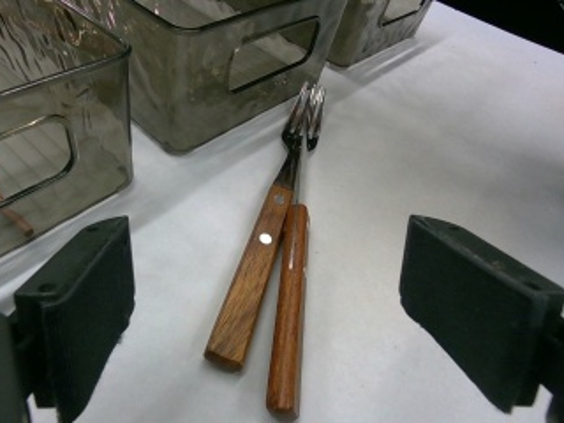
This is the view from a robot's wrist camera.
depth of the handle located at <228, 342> 15.0 centimeters.
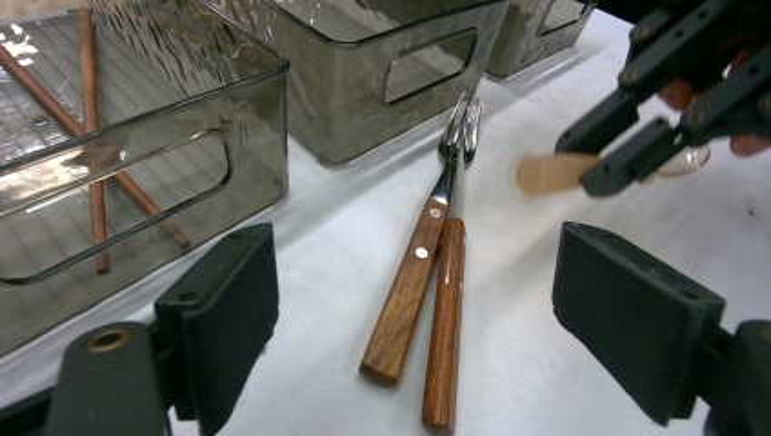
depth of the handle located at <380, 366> 15.3 centimeters.
